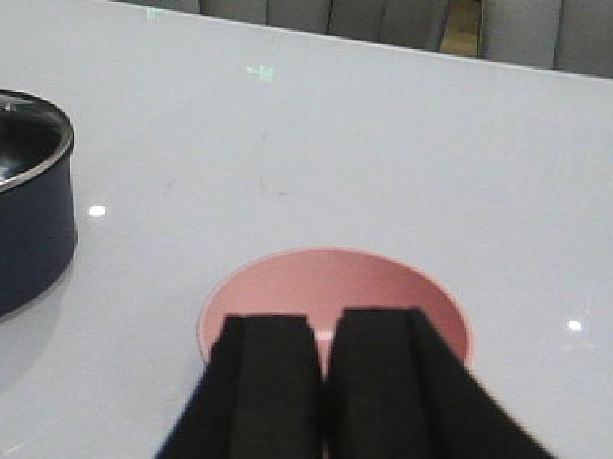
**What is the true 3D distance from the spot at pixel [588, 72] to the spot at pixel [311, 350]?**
approx. 127.9 centimetres

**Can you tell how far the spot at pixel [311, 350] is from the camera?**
approx. 10.2 centimetres

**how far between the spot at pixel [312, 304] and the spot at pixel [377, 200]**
approx. 20.0 centimetres

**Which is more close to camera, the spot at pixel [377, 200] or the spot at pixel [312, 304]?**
the spot at pixel [312, 304]

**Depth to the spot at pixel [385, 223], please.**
approx. 58.4 centimetres

